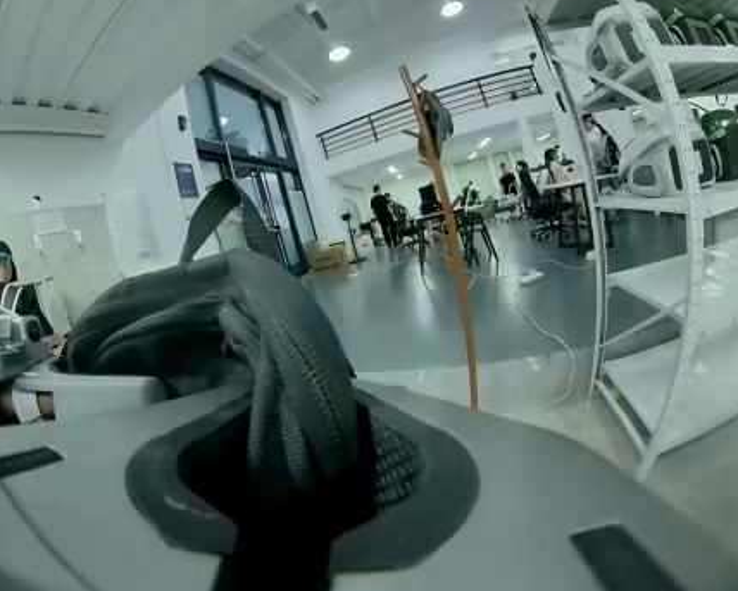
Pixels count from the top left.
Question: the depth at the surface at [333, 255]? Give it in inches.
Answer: About 204.9 in

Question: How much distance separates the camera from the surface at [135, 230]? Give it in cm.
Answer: About 157.5 cm

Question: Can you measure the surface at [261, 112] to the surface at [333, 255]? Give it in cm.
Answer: About 352.3 cm

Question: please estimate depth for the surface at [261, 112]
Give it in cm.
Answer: About 431.1 cm

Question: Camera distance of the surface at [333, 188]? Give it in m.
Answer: About 6.184 m

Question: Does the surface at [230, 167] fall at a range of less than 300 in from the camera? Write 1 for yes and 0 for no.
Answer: 1

